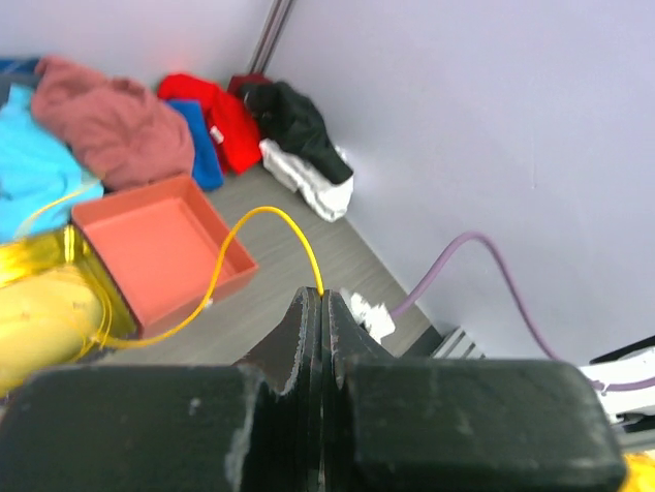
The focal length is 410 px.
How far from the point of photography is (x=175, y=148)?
640 mm

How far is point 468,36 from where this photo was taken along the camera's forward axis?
0.629m

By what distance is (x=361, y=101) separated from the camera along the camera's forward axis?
0.799m

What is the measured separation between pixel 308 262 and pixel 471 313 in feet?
1.153

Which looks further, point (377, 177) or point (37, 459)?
point (377, 177)

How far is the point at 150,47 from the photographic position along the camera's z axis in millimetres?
721

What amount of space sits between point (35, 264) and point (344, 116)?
1.954ft

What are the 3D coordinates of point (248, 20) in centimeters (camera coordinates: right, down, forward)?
(-15.9, -45.5, 81.5)

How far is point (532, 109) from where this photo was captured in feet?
1.995

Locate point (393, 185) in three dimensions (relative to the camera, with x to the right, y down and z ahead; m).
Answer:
(0.132, -0.122, 0.820)

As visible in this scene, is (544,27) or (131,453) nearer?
(131,453)

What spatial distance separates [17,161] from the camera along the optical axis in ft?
1.700

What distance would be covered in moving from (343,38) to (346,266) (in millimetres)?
435

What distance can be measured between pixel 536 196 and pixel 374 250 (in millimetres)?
325

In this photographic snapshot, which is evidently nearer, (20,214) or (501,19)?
(20,214)

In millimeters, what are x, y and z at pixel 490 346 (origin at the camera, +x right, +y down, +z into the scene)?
(332, 206, 821)

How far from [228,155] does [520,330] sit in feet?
2.074

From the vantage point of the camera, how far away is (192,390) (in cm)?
3.2

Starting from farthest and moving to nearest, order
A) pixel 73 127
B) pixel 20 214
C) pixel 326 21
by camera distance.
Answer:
pixel 326 21, pixel 73 127, pixel 20 214

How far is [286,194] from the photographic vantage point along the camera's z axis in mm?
815

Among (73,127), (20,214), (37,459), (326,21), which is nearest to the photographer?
(37,459)

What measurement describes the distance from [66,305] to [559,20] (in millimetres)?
757

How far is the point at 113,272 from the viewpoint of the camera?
20.24 inches
